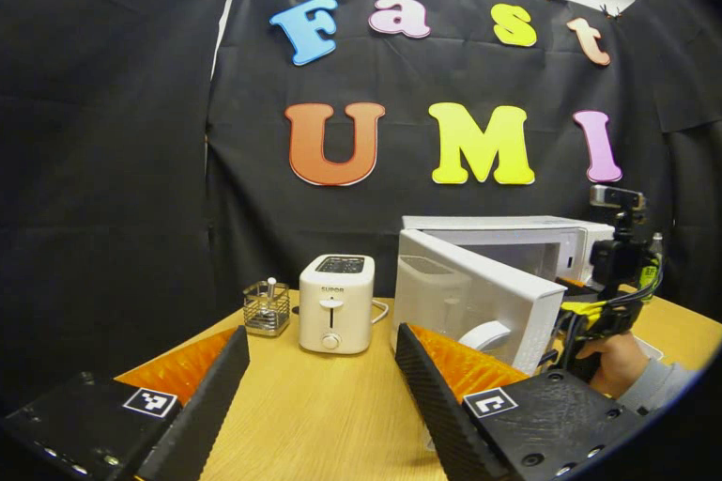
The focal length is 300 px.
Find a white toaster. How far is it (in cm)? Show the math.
Location: (340, 273)
Edge pixels: (299, 302), (372, 305)
Span in pixels = √((372 - 299)² + (305 - 302)²) = 73 px
True span ≈ 11.4 cm
Depth = focal length · true span / span in pixels = 300 · 11.4 / 73 = 46.8 cm
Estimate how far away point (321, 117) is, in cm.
91.9
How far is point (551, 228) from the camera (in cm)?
40.3
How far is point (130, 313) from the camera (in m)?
0.667
